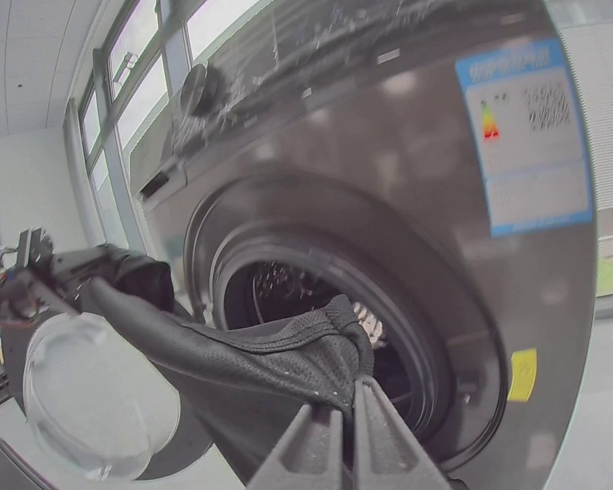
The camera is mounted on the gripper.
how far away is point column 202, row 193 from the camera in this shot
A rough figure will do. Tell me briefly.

296 millimeters or so.

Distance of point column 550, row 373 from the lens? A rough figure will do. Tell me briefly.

Roughly 130 millimeters from the viewpoint.

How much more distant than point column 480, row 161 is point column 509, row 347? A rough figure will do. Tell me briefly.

About 21 millimeters further away.

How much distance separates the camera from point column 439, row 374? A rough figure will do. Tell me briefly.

It's about 197 millimeters away.

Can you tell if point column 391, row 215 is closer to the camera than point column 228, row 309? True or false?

True

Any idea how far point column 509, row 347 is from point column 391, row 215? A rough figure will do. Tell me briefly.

That's roughly 134 millimeters.

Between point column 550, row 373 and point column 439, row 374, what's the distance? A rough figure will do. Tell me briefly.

Somewhere around 95 millimeters.

